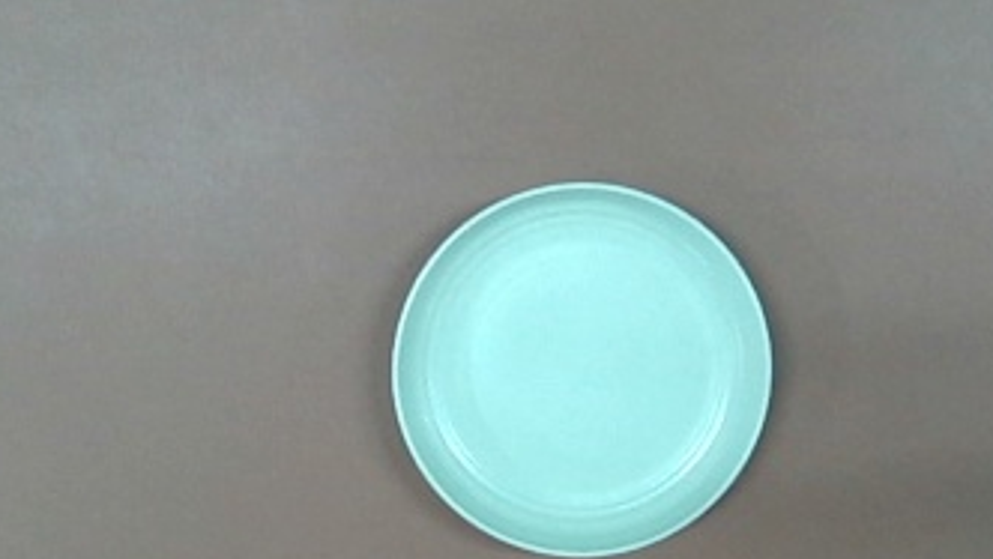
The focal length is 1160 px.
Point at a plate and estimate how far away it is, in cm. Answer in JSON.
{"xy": [581, 354], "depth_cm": 63.4}
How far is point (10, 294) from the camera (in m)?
0.633
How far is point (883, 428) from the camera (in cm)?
64.8
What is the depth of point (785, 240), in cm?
63.1
